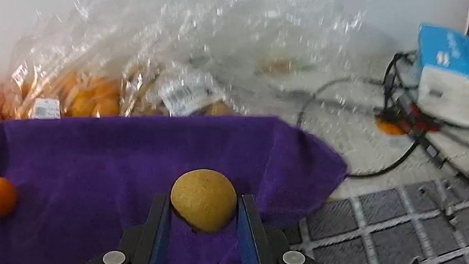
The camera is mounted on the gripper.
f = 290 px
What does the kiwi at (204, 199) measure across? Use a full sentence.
The real width of the kiwi at (204, 199) is roughly 2.7 cm.
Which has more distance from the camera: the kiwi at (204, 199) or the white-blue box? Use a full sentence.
Comparing the kiwi at (204, 199) and the white-blue box, the more distant object is the white-blue box.
